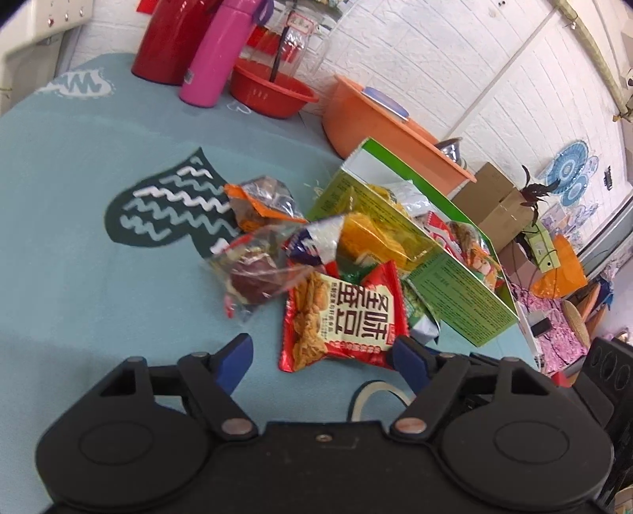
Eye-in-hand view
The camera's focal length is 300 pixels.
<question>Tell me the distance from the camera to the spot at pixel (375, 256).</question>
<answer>249 millimetres.</answer>
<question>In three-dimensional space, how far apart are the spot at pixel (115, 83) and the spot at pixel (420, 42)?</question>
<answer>617 millimetres.</answer>
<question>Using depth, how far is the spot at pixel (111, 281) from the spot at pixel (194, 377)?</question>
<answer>117 millimetres.</answer>
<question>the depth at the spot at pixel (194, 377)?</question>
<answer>79 millimetres.</answer>
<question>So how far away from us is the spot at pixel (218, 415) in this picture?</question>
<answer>63 millimetres.</answer>
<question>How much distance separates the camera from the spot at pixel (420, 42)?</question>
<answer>494 millimetres.</answer>
